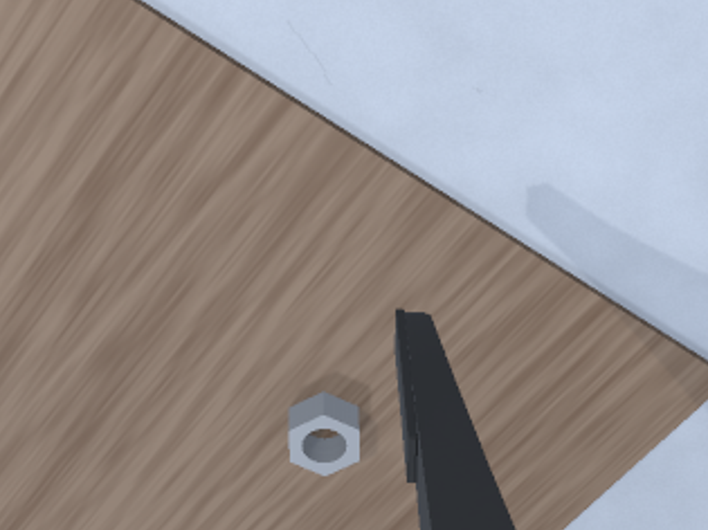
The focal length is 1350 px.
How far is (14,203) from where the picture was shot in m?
0.339

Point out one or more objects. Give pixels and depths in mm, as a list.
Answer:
- nut (324, 450): 380 mm

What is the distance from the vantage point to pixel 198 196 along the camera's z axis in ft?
1.112

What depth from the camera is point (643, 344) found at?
0.367 metres

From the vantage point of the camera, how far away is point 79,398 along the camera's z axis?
37.5 cm

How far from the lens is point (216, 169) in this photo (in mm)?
335
